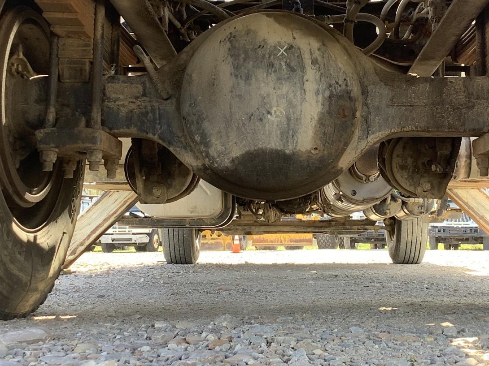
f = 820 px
- How far is the axle seal cover at x=270, y=104 from me, looking through this camera in m? Tell me briefly.
- The z-distance from the camera to the axle seal cover at x=270, y=104 is 1.85 meters.
- How far is the point at x=317, y=157 from me, looking through this camera in m? Tell me briefly.
- The z-distance from the camera to the point at x=317, y=157 is 1.89 meters.
- How far is the point at x=9, y=280 from me, looking through this camera in m? Tell me briefly.
- The z-distance from the camera to the point at x=9, y=280 is 1.84 meters.
- How far is the point at x=211, y=61 from me, looking through this camera in m? Tell me briefly.
- The z-distance from the camera to the point at x=211, y=61 is 1.88 meters.
- How far is the point at x=279, y=47 from me, looking through this camera in m? Tell me briefly.
- The z-distance from the camera to the point at x=279, y=47 is 1.86 meters.
